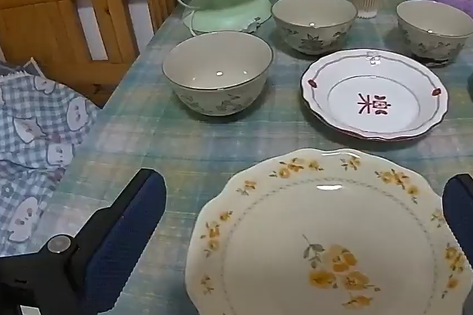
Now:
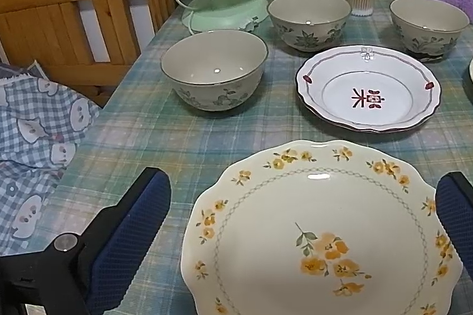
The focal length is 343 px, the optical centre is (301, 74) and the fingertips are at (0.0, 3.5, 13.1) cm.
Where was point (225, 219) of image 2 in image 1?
[230, 230]
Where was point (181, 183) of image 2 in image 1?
[184, 191]
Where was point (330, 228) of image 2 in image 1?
[338, 240]
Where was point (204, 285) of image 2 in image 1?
[210, 300]
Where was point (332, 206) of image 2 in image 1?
[340, 217]
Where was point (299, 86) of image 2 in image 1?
[304, 91]
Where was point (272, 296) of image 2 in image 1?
[281, 310]
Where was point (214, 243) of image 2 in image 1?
[219, 256]
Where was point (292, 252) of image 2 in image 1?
[300, 265]
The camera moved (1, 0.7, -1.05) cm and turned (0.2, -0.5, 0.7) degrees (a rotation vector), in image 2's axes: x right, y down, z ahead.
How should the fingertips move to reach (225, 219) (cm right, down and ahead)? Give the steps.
Match in image 1: (230, 230)
Lens distortion: too large to triangulate
Estimated depth ≈ 26.3 cm
Right of the camera ≈ -6.4 cm
Down from the camera ≈ 12.1 cm
From the fingertips = (right, down, depth) − fingertips = (-6.4, 12.1, 26.3) − (0.0, 3.5, 13.1) = (-6.4, 8.6, 13.2) cm
Between the fingers? no
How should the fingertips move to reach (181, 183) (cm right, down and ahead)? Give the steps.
Match in image 1: (184, 191)
Lens distortion: too large to triangulate
Estimated depth ≈ 31.7 cm
Right of the camera ≈ -12.0 cm
Down from the camera ≈ 11.0 cm
From the fingertips = (right, down, depth) − fingertips = (-12.0, 11.0, 31.7) − (0.0, 3.5, 13.1) = (-12.0, 7.5, 18.6) cm
Between the fingers? no
